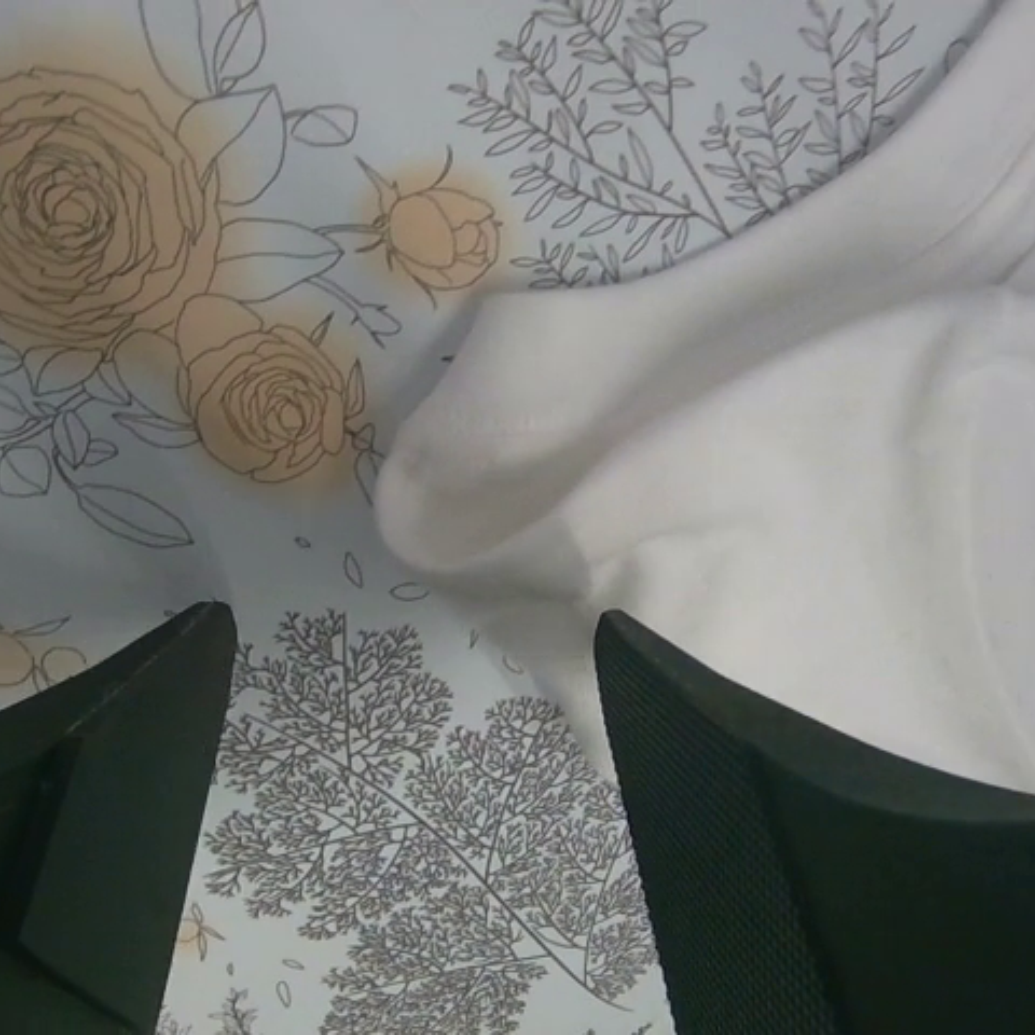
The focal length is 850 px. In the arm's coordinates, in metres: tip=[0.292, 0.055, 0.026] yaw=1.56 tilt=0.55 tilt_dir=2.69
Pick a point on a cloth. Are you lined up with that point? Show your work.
Cloth: at (822, 451)
Going straight down, the gripper lands at: (389, 593)
Error right in the picture ~ 0.072 m
Error up in the picture ~ 0.030 m
Picture right, in the arm's axes = (cos(yaw), sin(yaw)) = (cos(1.56), sin(1.56)) = (0.011, 1.000)
Picture up, in the arm's axes = (-sin(yaw), cos(yaw)) = (-1.000, 0.011)
Move = error right * picture right + error up * picture up = 0.072 * (0.011, 1.000) + 0.030 * (-1.000, 0.011) = (-0.029, 0.072) m
New position = tip + move = (0.292, 0.055) + (-0.029, 0.072) = (0.263, 0.127) m
Distance to move = sqrt((-0.029)**2 + 0.072**2) = 0.078 m
Lined up (within 0.02 m)? 0.078 >= 0.02, so no
